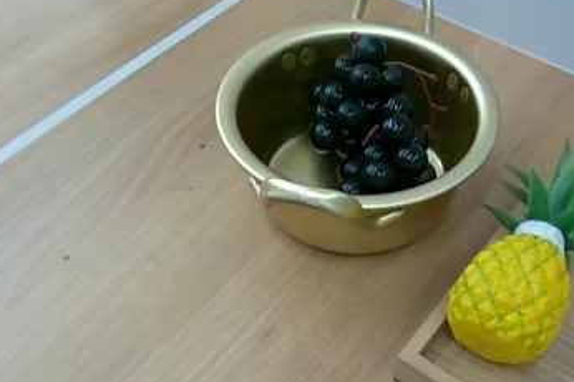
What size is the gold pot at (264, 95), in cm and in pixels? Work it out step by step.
Real span ≈ 15.7 cm
Edges: (304, 27), (429, 229)
Span in pixels = √((429 - 304)² + (229 - 27)²) = 238 px
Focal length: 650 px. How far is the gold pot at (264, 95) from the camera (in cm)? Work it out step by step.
Distance = focal length · real span / span in pixels = 650 · 15.7 / 238 = 42.9 cm
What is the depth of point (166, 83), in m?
0.492
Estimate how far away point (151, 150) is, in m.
0.450
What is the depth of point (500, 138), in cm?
46.9
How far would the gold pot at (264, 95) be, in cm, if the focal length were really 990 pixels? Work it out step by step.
Distance = focal length · real span / span in pixels = 990 · 15.7 / 238 = 65.3 cm
